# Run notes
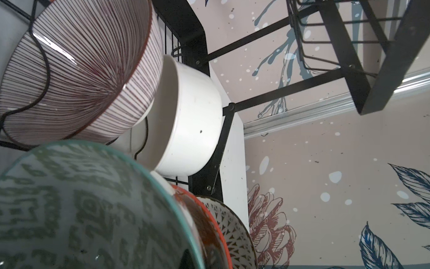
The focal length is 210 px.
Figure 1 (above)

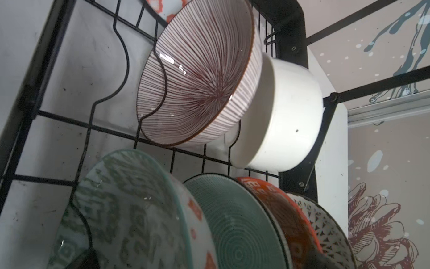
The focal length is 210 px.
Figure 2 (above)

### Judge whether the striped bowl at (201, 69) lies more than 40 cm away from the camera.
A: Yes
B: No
B: No

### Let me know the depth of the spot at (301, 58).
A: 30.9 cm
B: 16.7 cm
A: 30.9 cm

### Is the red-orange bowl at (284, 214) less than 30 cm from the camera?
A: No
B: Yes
B: Yes

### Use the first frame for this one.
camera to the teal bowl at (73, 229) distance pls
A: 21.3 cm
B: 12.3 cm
B: 12.3 cm

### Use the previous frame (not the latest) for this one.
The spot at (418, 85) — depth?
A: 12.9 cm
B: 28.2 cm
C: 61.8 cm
C: 61.8 cm

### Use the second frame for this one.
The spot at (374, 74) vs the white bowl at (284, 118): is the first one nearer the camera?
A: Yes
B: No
B: No

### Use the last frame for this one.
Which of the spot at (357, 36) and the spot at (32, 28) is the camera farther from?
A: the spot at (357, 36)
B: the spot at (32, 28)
A: the spot at (357, 36)

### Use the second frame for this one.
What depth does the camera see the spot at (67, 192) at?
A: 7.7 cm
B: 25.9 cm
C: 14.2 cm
C: 14.2 cm

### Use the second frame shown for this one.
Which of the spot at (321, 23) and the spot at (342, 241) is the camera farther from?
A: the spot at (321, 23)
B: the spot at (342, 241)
A: the spot at (321, 23)

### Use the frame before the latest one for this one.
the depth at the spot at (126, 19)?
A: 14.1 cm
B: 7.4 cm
A: 14.1 cm

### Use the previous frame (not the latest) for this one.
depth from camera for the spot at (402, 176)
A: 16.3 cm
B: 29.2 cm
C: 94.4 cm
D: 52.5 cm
D: 52.5 cm

